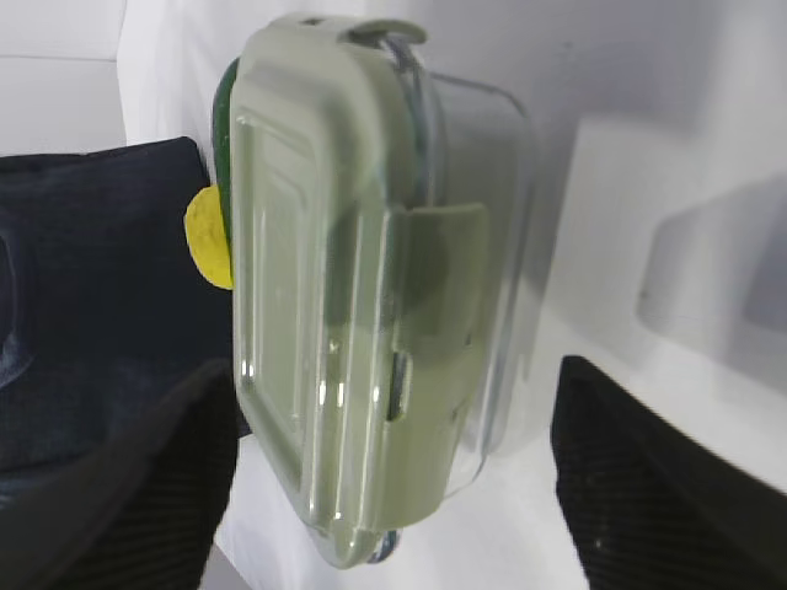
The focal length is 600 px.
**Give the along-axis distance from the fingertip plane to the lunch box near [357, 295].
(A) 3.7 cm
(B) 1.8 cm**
B

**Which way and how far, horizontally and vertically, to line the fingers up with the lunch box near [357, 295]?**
left: 0.7 cm, up: 1.4 cm

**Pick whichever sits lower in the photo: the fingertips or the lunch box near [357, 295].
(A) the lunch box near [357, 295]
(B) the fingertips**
B

